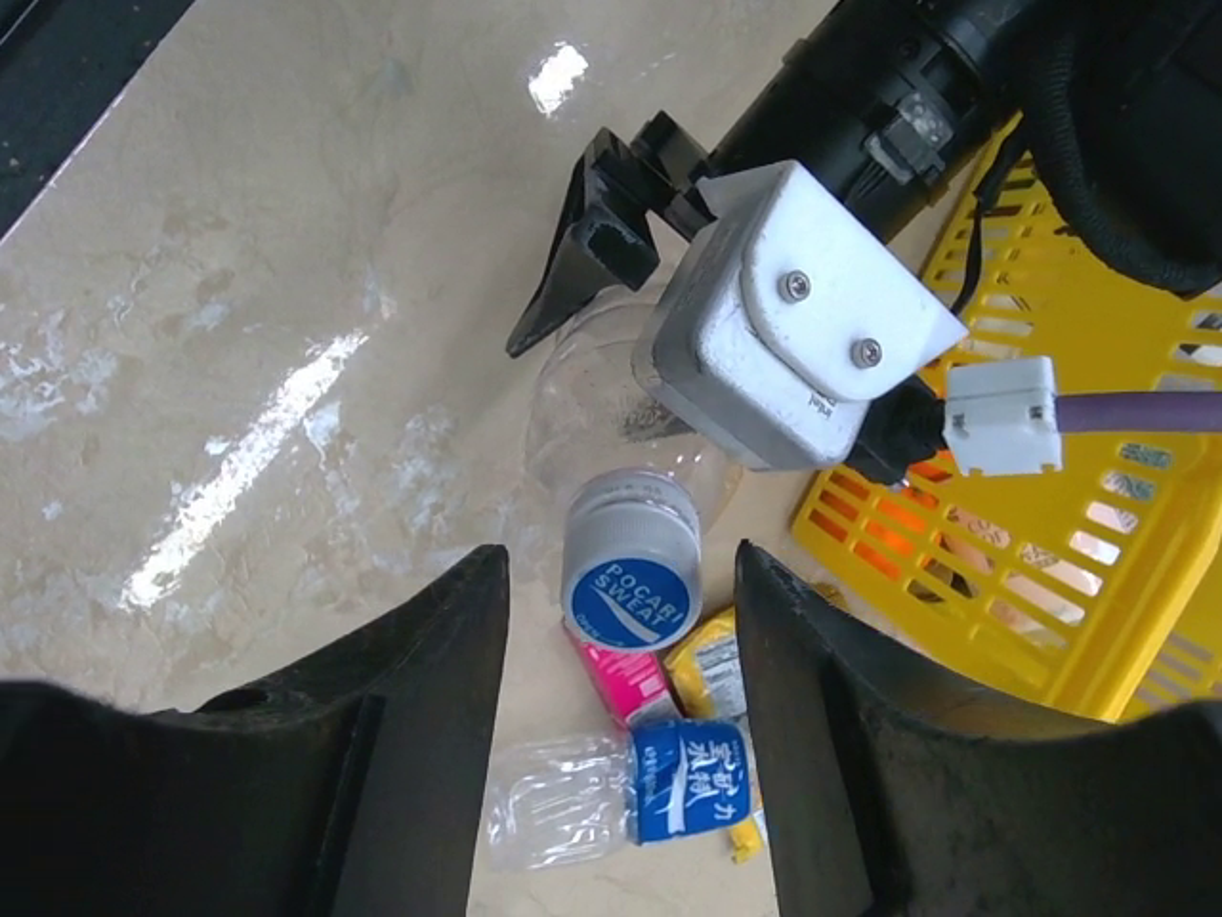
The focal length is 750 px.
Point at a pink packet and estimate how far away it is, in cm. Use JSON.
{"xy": [631, 679], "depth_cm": 45.5}
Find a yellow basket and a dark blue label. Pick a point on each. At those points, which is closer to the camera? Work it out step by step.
Yellow basket: pixel (1066, 587), depth ≈ 33.1 cm
Dark blue label: pixel (694, 782), depth ≈ 44.1 cm
Depths: 33.1 < 44.1
Closer: yellow basket
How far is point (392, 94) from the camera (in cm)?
33.4
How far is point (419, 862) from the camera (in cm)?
8.4
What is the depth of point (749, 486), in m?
0.493
